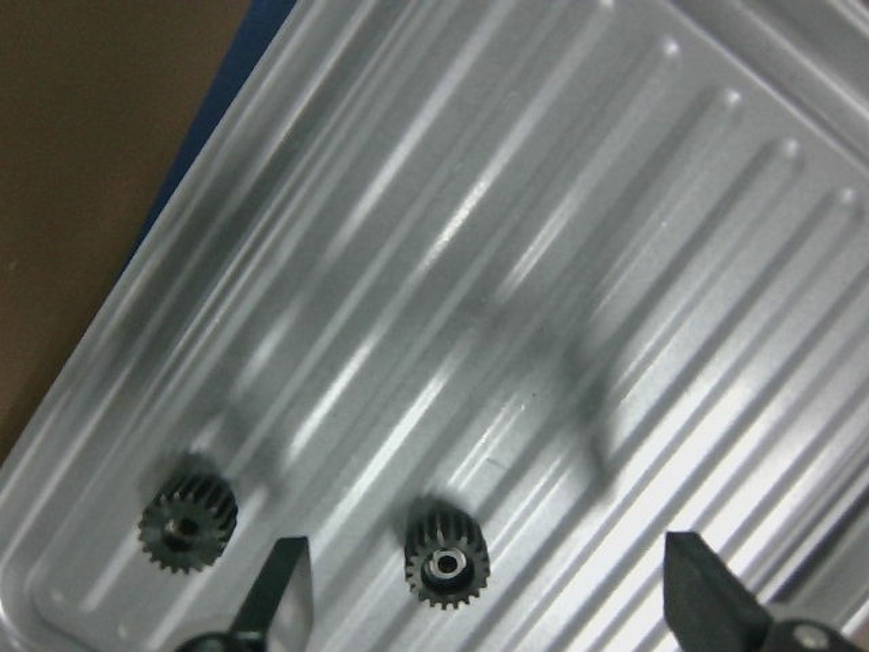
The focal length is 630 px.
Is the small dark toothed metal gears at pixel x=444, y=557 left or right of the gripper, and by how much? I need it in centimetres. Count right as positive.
-1.0
